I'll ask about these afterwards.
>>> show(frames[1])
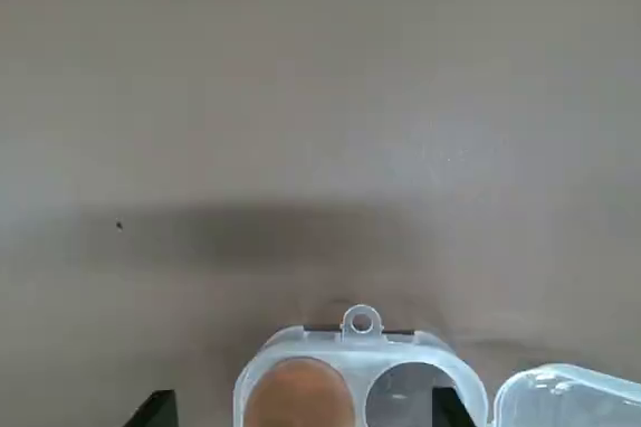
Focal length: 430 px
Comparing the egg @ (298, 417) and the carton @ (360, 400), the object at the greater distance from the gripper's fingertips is the carton.
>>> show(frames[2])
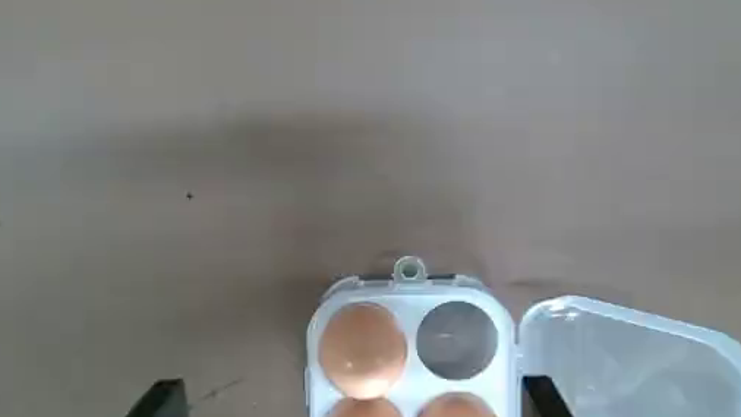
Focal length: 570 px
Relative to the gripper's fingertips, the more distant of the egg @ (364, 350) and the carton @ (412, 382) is the carton.
